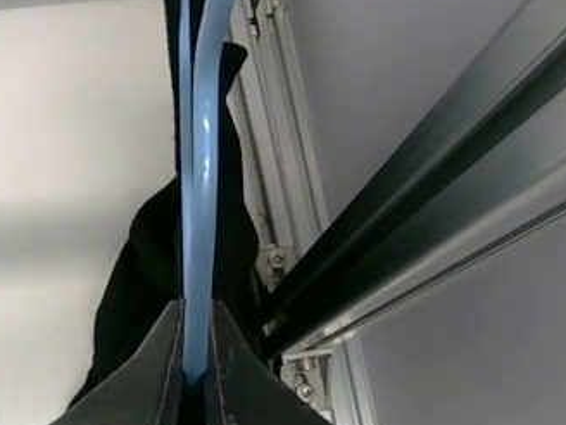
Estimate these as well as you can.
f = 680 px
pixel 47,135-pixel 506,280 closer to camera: Pixel 506,280.
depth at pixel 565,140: 0.151 m.
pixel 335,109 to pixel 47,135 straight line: 0.232 m.
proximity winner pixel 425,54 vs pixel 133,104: Pixel 425,54.
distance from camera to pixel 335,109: 0.541 m.
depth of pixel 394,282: 0.251 m.
